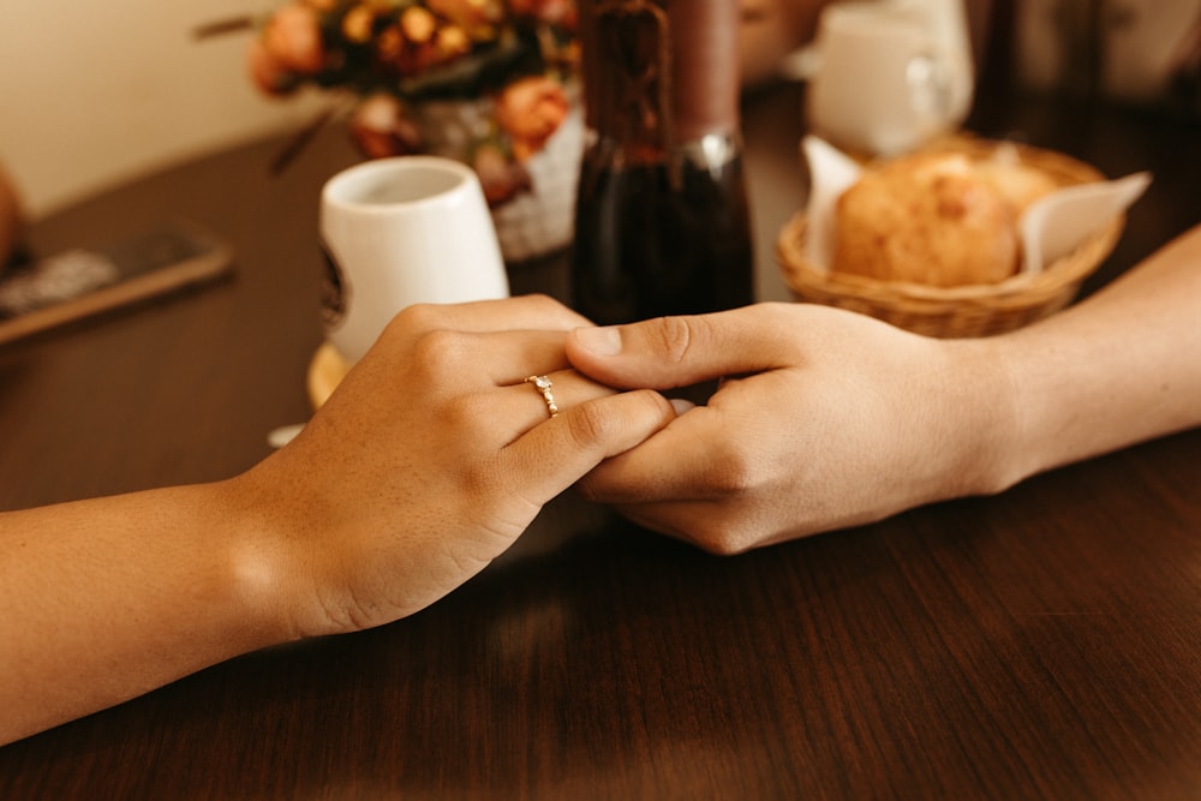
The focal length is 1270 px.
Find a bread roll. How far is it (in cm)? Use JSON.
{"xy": [933, 220], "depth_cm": 66.8}
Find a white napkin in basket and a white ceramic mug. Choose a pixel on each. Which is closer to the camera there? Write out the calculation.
White napkin in basket: pixel (1034, 226), depth ≈ 67.6 cm
White ceramic mug: pixel (402, 245), depth ≈ 59.6 cm
Depths: 59.6 < 67.6
Answer: white ceramic mug
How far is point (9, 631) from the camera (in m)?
0.484
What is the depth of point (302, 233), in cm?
87.9
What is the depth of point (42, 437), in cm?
66.2
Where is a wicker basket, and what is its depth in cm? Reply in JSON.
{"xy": [963, 298], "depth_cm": 61.9}
